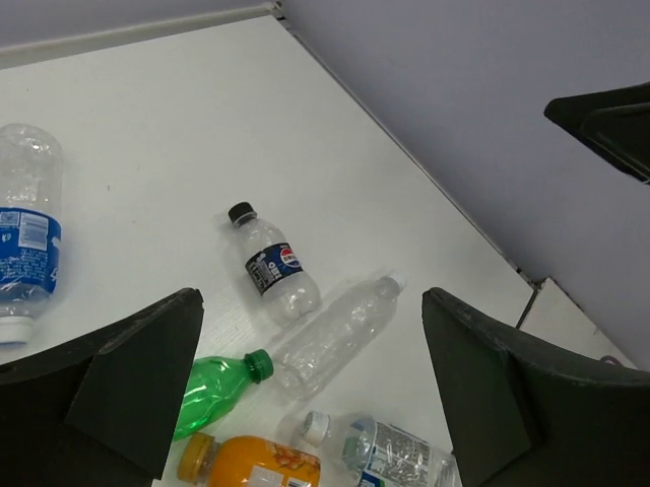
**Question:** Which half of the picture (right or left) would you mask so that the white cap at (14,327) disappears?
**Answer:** Left

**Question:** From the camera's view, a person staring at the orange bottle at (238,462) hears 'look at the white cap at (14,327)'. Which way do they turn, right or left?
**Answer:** Left

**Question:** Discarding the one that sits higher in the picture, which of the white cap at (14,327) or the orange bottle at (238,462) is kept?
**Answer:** The orange bottle

